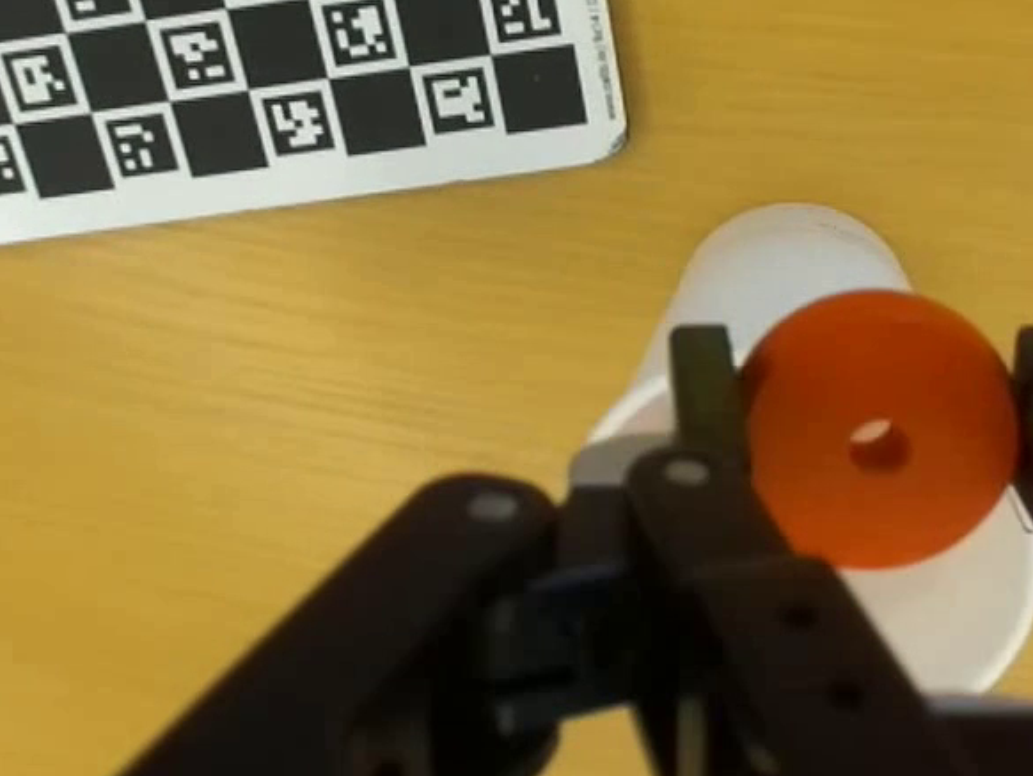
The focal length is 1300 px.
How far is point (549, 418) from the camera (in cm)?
35.6
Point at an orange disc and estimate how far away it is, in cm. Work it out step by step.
Position in the image: (870, 377)
Edge pixels: (867, 292), (897, 566)
Apparent size = √((897 - 867)² + (566 - 292)²) = 276 px
Actual size ≈ 3.5 cm
Distance = focal length · actual size / apparent size = 1300 · 3.5 / 276 = 16.5 cm
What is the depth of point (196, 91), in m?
0.315
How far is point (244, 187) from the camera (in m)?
0.323
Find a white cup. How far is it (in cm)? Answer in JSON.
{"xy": [948, 608], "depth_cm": 24.6}
